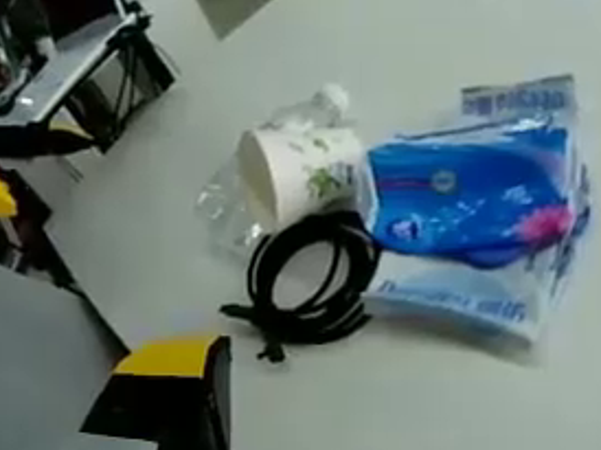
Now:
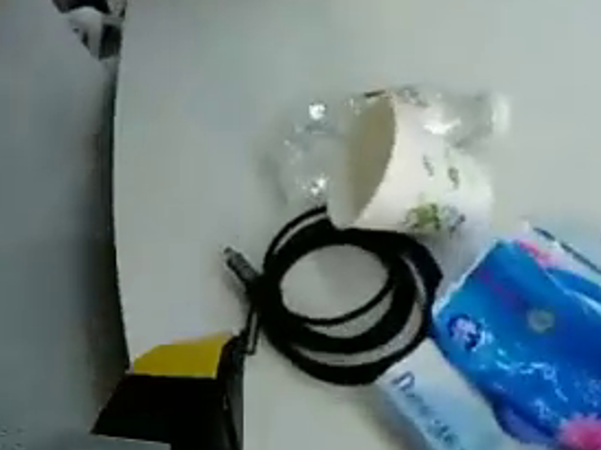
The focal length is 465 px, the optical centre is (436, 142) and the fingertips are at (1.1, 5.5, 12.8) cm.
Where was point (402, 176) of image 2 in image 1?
[282, 164]
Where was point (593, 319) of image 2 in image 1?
[480, 150]
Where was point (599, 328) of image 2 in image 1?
[489, 152]
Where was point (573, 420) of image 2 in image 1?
[523, 222]
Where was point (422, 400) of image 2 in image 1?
[408, 288]
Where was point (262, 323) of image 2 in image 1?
[279, 337]
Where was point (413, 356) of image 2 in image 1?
[381, 269]
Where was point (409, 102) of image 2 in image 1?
[267, 129]
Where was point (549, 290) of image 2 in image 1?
[433, 156]
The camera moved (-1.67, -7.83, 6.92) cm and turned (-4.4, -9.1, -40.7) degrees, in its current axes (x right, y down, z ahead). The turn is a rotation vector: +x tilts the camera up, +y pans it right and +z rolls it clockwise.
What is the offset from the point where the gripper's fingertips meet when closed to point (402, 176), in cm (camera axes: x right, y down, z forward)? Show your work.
In image 1: (282, 164)
Lens distortion: small
Corrected for the turn = (282, 164) rotated by (4.4, 9.1, 40.7) degrees = (388, 53)
Shift in y = 53 - 176 = -123 px
Pixels from centre = 53 - 142 = -89 px
Depth = (focal length * move down - pixels from centre * move ahead) / shift = (465 * (-7.83) - (-89) * 6.92) / (-123) = (-3640.95 - (-615.88)) / (-123) = -3025.07 / (-123) = 24.6 cm
Right of the camera = (x - centre x) * depth / focal length = (402 - 436) * 24.6 / 465 = -1.8 cm
Down from the camera = (y - centre y) * depth / focal length = (176 - 142) * 24.6 / 465 = 1.8 cm
From the fingertips = (right, down, depth) - fingertips = (-1.8, 1.8, 24.6) - (1.1, 5.5, 12.8) = (-2.9, -3.7, 11.8) cm
Between the fingers? no
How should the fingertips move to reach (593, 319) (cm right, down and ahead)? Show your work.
In image 1: (480, 150)
Lens distortion: too large to triangulate
Estimated depth ~ 22.4 cm
Right of the camera ~ 8.3 cm
Down from the camera ~ 9.4 cm
From the fingertips = (right, down, depth) - fingertips = (8.3, 9.4, 22.4) - (1.1, 5.5, 12.8) = (7.2, 3.9, 9.6) cm
Between the fingers? no
